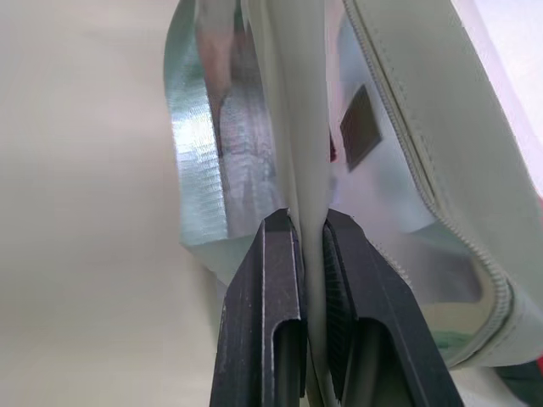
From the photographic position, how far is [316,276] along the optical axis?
0.238 feet

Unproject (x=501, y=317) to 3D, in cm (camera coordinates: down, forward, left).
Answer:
(2.6, 7.6, -5.4)

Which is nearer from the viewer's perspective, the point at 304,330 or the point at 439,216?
the point at 304,330

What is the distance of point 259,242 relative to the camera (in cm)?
7.1

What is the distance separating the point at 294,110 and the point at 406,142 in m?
0.03

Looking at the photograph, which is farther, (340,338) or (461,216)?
(461,216)

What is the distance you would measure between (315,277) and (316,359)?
1.7 centimetres

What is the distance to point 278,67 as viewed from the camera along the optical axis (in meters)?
0.08

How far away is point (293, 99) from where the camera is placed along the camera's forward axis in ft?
0.26

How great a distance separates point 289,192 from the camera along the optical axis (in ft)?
0.27

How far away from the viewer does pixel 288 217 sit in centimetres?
8.0

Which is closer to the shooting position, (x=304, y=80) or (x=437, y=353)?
(x=437, y=353)

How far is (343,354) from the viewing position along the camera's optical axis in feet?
0.20

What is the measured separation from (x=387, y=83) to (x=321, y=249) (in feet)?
0.17

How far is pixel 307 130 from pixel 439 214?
0.136ft

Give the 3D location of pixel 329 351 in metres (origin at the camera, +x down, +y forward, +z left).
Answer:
(0.031, 0.069, -0.013)

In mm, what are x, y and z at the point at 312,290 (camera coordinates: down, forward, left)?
(19, 72, -10)

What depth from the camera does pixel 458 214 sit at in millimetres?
87

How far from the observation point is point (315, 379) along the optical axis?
7.0 cm
